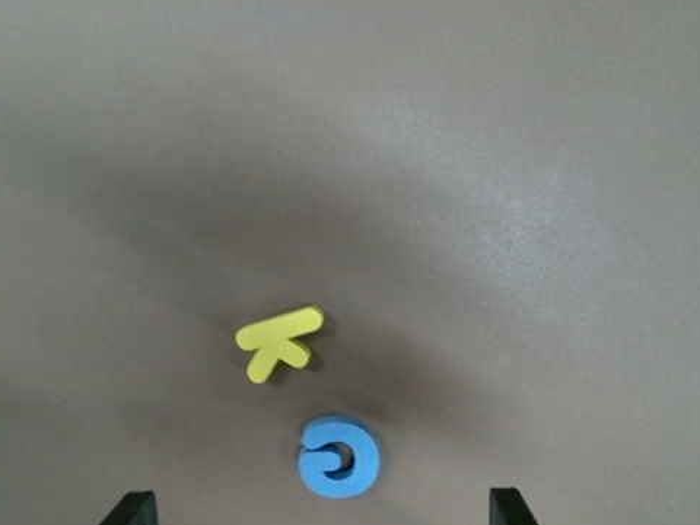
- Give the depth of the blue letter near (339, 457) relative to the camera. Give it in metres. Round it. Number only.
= 0.21
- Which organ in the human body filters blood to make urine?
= The kidney
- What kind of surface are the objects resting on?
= A plain, smooth greyish surface
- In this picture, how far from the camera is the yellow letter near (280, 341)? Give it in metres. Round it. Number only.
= 0.21
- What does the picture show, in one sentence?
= It shows two colourful letter shapes, one yellow and one blue, on a plain surface in front of a gripper.
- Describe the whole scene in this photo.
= A yellow letter that looks like a K and a blue letter that looks like a G lie on a plain greyish surface. Two dark gripper fingertips show at the bottom edge, and soft shadows fall across the surface.
